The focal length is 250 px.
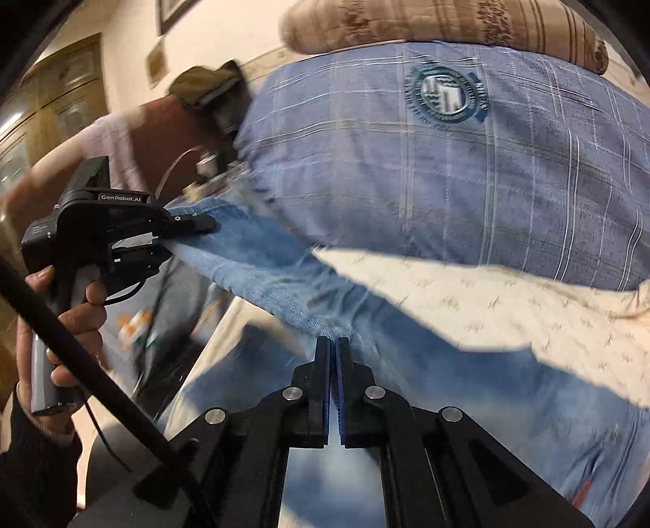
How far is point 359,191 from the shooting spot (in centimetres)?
44.2

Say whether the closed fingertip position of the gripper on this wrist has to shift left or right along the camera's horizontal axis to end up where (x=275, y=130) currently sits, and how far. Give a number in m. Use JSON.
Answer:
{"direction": "left", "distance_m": 0.124}

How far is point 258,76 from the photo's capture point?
65.2cm

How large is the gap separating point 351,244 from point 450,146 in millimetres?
265

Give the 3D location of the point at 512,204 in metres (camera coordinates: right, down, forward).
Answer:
(0.310, -0.127, 0.330)

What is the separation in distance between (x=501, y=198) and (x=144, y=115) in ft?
3.196

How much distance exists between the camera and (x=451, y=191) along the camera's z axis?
1.224 ft

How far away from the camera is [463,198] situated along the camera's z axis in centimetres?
36.6

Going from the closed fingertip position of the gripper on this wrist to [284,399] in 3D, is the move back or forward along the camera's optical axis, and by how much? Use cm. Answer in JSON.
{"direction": "back", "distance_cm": 5.7}

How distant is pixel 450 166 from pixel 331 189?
0.746ft

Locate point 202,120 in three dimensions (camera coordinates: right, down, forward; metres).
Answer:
(-0.431, -0.541, 0.653)

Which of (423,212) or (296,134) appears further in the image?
(296,134)

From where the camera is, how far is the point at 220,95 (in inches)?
26.54

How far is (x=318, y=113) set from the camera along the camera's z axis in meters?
0.445

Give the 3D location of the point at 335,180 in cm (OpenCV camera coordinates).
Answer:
(1.3, -19.0, 45.9)

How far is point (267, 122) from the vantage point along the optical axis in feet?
1.667

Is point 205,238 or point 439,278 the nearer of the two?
point 205,238

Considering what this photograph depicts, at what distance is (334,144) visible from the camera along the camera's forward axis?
1.462 ft

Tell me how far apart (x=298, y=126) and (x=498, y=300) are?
0.502 meters

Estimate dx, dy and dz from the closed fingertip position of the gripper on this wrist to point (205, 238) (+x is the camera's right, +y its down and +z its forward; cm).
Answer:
(-10.0, -6.9, 5.5)

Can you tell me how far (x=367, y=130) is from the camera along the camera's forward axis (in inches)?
16.18

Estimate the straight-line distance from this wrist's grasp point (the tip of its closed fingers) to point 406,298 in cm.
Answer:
21.0

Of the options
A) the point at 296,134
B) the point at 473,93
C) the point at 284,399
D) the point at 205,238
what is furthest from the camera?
the point at 296,134

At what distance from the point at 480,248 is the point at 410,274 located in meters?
0.152

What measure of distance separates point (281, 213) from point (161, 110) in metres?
0.610

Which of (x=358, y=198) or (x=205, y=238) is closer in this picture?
(x=205, y=238)

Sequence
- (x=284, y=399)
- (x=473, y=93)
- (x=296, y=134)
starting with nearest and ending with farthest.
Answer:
(x=284, y=399) → (x=473, y=93) → (x=296, y=134)
